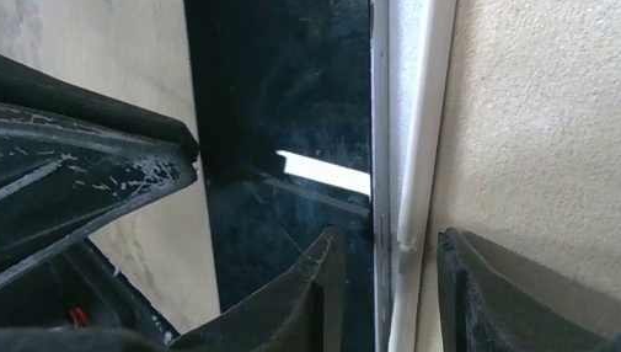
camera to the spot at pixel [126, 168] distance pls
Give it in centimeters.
17 centimeters.

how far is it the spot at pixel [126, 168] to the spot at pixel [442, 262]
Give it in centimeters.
10 centimeters.

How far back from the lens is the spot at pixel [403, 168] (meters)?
0.14 meters.

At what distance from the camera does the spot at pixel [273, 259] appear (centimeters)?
19 centimeters.

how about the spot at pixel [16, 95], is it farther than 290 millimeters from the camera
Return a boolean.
False

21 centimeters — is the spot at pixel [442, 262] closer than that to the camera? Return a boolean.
True

